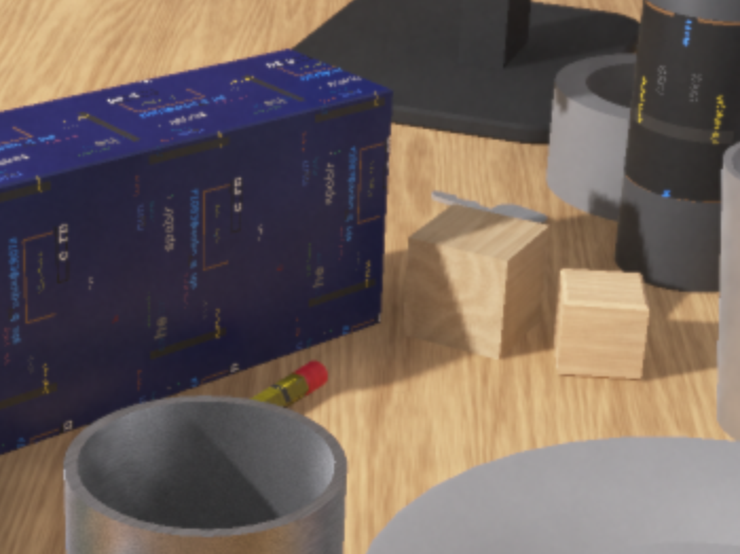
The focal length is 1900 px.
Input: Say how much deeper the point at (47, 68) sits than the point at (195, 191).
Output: 0.355 metres
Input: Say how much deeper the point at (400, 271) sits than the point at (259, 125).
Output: 0.125 metres
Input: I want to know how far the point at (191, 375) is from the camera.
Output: 0.680 metres
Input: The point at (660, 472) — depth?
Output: 0.618 metres
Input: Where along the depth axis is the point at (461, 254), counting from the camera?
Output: 0.708 metres
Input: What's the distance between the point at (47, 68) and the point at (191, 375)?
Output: 0.373 metres
